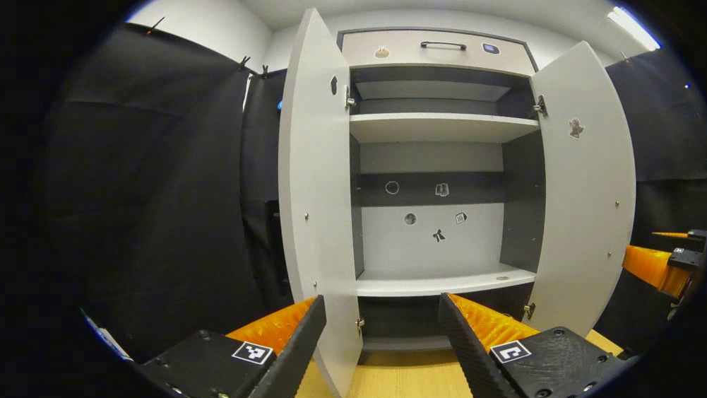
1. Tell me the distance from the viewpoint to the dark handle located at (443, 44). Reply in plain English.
That's 371 millimeters.
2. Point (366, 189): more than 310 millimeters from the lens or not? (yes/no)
Yes
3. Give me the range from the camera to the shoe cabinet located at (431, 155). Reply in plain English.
I'd say 630 millimeters.
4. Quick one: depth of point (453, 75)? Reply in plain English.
About 423 millimeters from the camera.
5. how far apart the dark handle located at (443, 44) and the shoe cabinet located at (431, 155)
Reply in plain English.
Somewhere around 368 millimeters.
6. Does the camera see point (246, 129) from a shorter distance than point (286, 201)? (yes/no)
No
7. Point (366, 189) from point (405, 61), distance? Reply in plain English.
About 416 millimeters apart.
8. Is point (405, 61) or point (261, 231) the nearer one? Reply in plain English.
Point (405, 61), by the look of it.
